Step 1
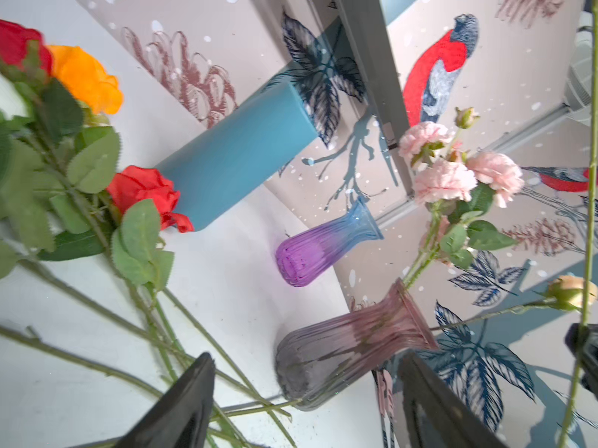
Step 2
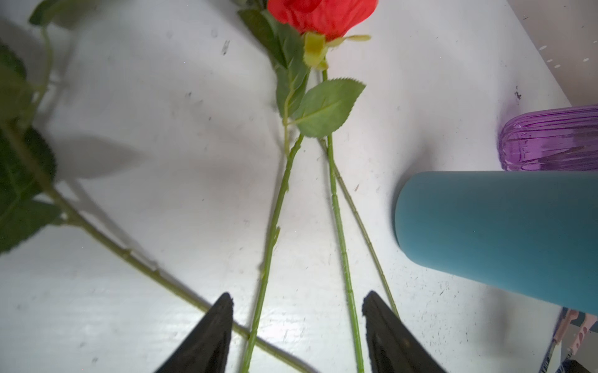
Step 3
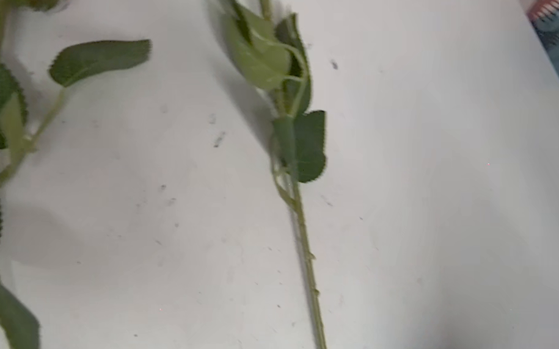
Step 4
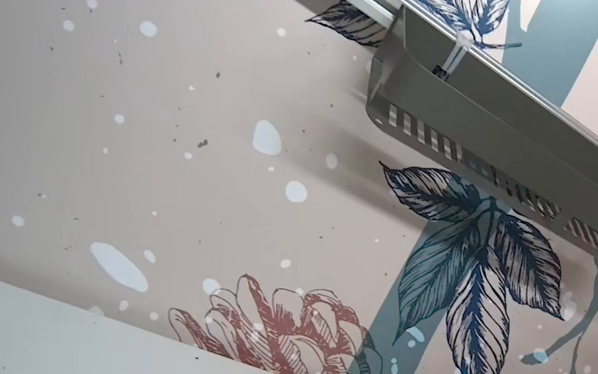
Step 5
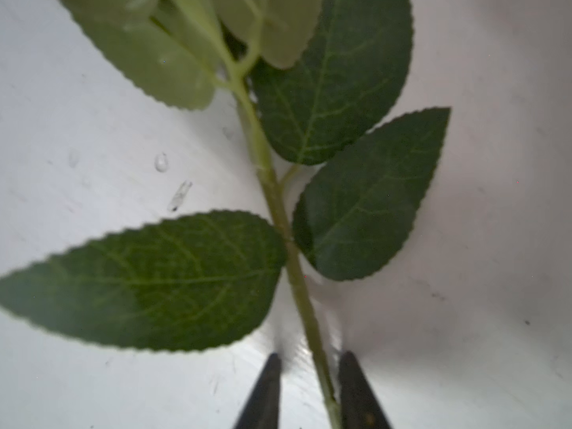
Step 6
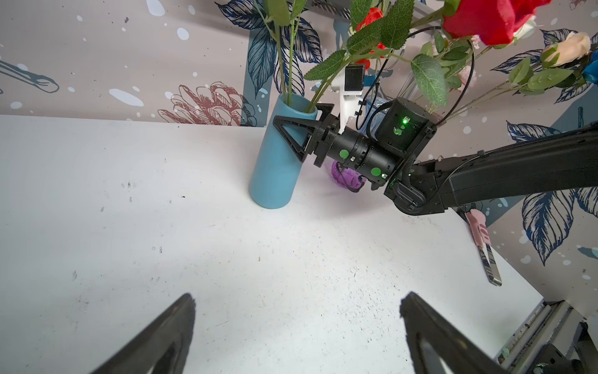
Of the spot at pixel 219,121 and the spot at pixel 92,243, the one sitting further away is the spot at pixel 219,121.
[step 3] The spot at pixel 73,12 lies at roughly 17.8 cm from the camera.
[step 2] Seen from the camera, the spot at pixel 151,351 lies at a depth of 13.0 cm.
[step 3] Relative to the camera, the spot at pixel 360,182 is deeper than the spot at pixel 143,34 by 9.7 cm.
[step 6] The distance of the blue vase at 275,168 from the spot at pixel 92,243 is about 29.9 cm.
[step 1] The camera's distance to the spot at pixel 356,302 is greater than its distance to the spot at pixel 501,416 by 32.1 cm.
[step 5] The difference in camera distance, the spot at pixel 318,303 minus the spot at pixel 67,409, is -2.9 cm.
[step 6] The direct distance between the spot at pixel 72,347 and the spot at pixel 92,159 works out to 31.8 cm.
